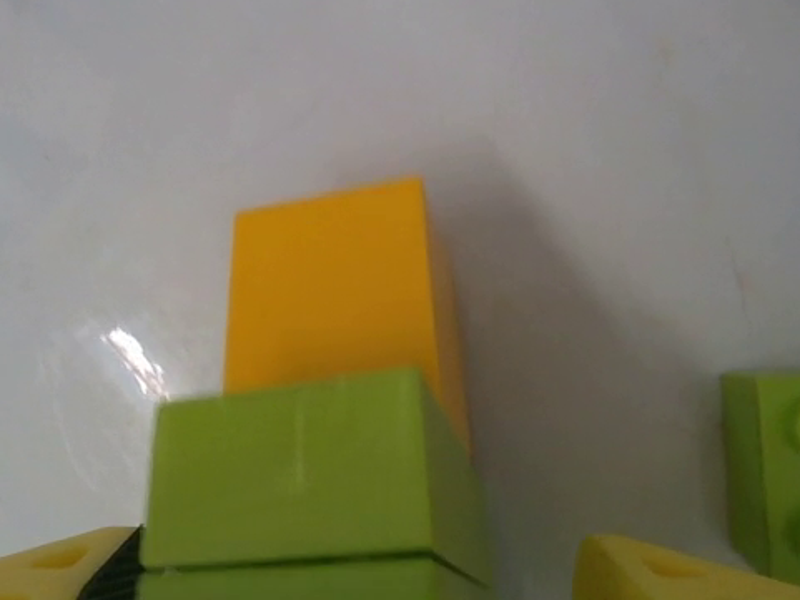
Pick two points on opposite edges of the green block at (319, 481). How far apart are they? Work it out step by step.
Actual span ≈ 1.9 cm
Edges: (317, 556), (324, 380)
Span in the image = sqrt((324 - 317)^2 + (556 - 380)^2) = 176 px
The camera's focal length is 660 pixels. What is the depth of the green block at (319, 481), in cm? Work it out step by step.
Distance from the camera = focal length * actual span / span in the image = 660 * 1.9 / 176 = 7.1 cm
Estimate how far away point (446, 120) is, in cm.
13.0
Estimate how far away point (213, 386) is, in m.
0.140
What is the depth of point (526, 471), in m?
0.123
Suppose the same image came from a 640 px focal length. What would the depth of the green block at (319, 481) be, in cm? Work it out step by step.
Distance from the camera = focal length * actual span / span in the image = 640 * 1.9 / 176 = 6.9 cm
